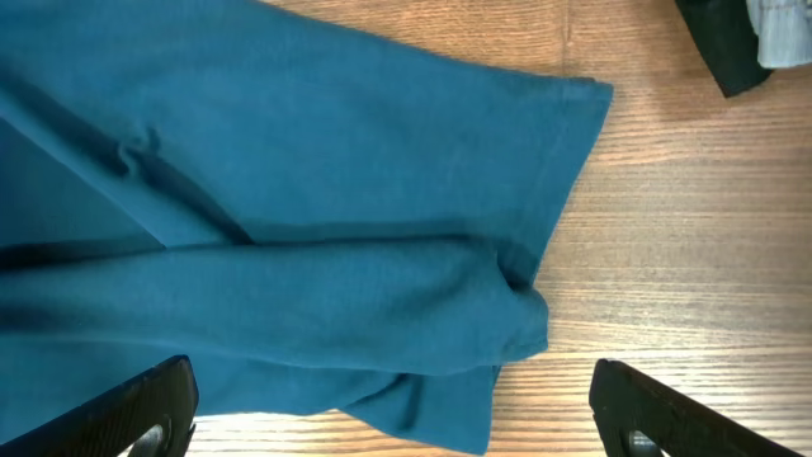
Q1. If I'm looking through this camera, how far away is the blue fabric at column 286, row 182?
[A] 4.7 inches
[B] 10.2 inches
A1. B

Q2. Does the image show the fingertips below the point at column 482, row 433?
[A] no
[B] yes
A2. A

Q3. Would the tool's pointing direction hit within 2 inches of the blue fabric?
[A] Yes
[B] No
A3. B

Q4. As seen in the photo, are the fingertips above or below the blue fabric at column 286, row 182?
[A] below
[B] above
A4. A

